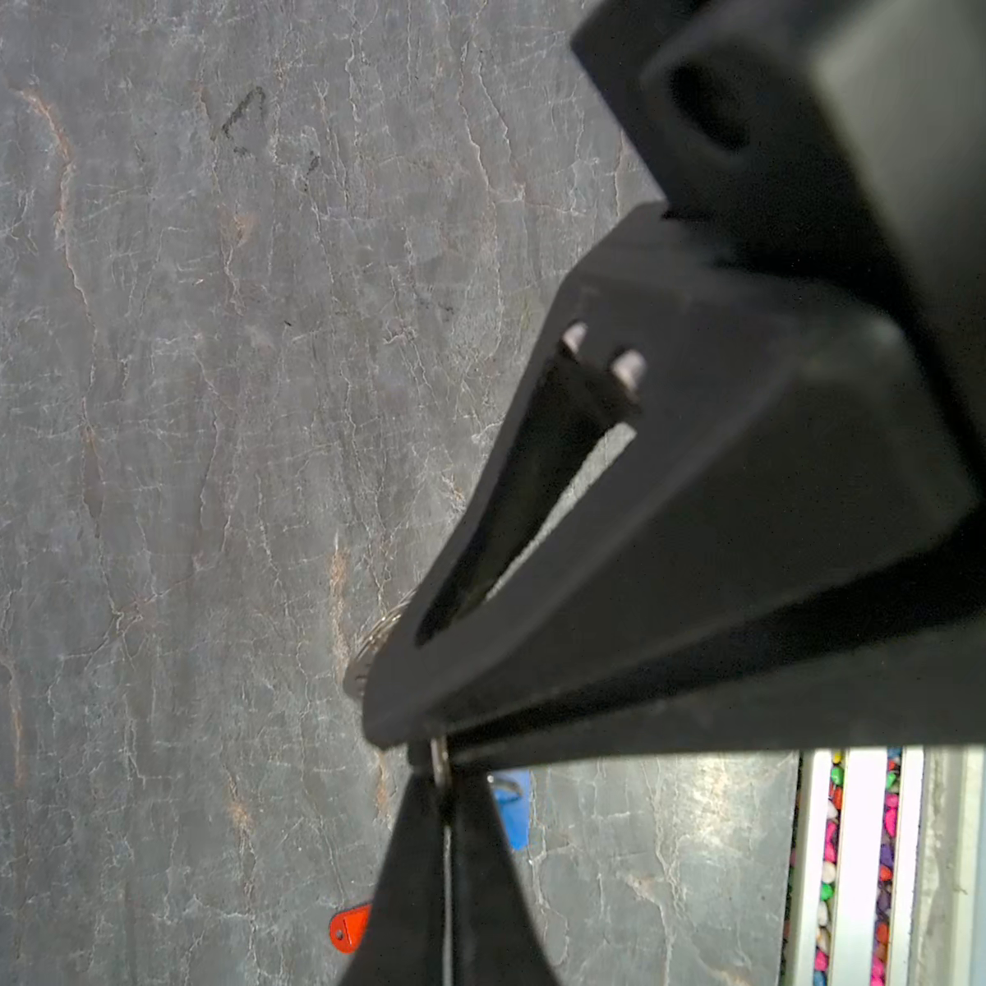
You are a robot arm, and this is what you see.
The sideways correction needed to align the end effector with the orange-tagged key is 5.8cm left.
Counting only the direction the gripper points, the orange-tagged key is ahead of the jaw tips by 14.0cm.
